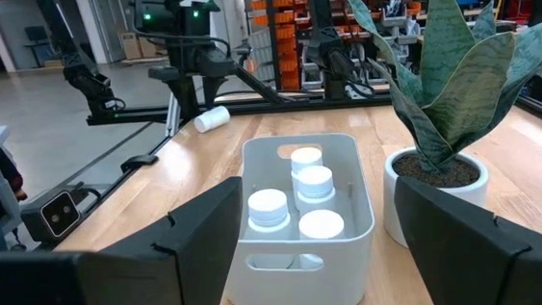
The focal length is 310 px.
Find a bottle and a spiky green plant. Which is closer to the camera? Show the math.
Bottle: at (315, 196), depth ≈ 31.2 cm
Spiky green plant: at (453, 101), depth ≈ 23.2 cm
Depths: 23.2 < 31.2
Answer: spiky green plant
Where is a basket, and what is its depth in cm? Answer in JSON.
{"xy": [291, 287], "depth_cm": 24.1}
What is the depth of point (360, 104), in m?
0.721
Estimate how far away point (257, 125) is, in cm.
67.9
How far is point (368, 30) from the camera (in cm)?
28.6
